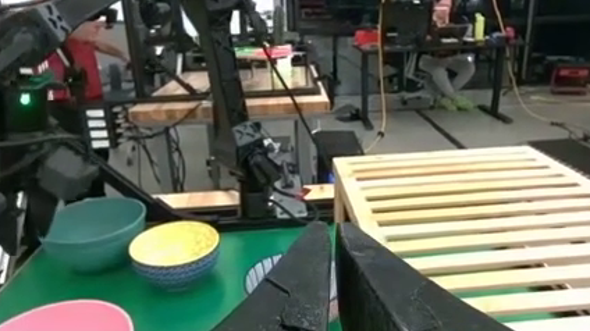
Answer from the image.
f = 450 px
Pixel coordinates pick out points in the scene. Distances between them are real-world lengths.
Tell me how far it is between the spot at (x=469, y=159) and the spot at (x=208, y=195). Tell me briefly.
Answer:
They're about 0.542 m apart.
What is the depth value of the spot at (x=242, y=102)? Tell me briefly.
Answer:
The spot at (x=242, y=102) sits about 0.699 m away.
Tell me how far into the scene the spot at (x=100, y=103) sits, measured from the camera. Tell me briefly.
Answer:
About 2.004 m.
